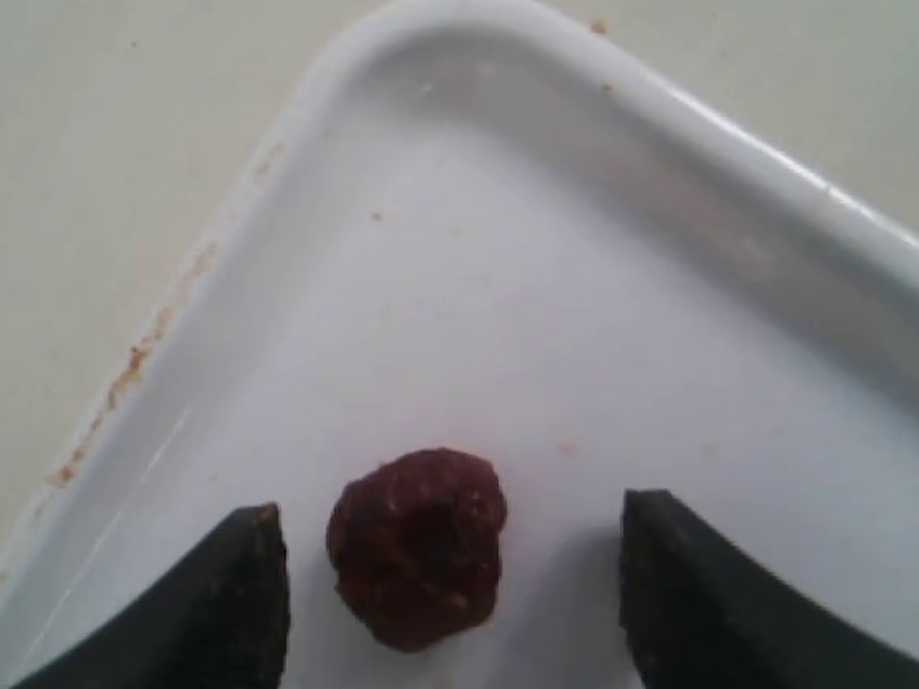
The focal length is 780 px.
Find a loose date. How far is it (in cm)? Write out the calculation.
Pixel: (416, 549)
Edge pixels: (338, 586), (506, 510)
Size in the image = sqrt((506 - 338)^2 + (586 - 510)^2) = 184 px
Physical size: about 2.8 cm
Depth = focal length * physical size / size in the image = 780 * 2.8 / 184 = 11.9 cm
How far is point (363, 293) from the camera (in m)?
0.137
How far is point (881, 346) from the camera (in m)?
0.118
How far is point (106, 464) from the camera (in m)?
0.143
